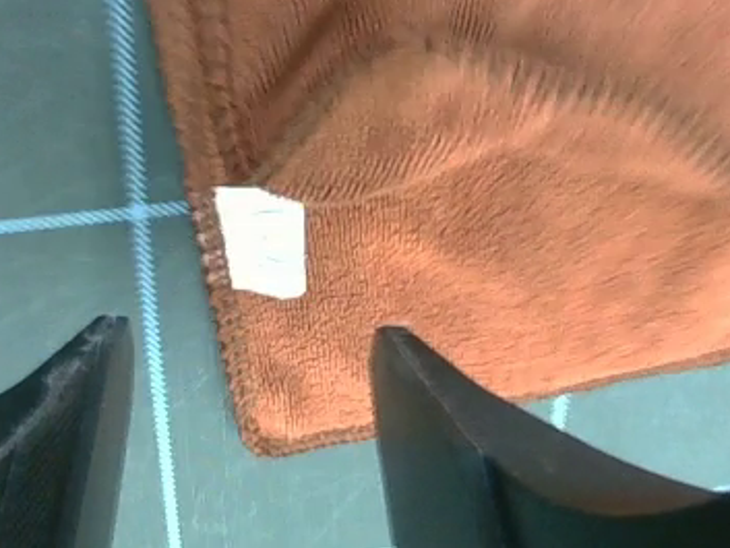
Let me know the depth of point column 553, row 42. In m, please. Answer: 0.169 m
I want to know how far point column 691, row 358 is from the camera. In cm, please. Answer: 22.7 cm
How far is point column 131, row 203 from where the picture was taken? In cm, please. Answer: 16.4 cm
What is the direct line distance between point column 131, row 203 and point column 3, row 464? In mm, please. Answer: 90 mm
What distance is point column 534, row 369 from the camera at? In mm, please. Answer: 212 mm
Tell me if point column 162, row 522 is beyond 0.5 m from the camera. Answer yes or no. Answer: no
